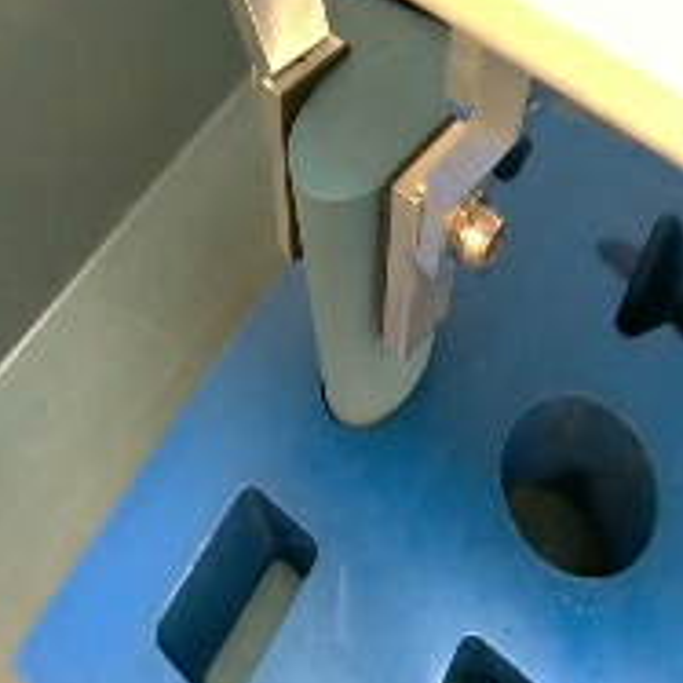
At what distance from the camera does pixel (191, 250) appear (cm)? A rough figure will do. 28
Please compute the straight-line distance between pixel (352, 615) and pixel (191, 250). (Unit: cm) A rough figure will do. 18
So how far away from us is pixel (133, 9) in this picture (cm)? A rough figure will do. 28
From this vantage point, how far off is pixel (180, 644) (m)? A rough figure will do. 0.17
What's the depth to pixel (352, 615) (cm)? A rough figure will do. 15
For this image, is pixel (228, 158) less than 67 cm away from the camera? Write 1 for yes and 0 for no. 1
